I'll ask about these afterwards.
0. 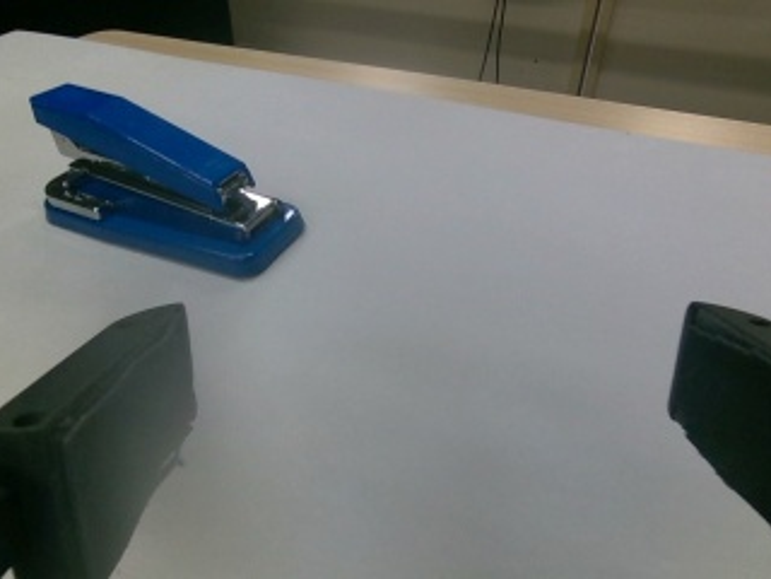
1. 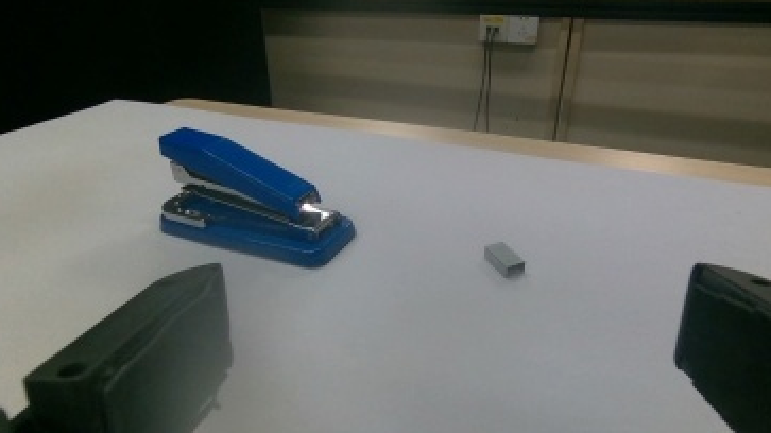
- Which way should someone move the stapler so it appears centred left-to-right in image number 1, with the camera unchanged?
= right
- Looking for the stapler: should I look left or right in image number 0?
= left
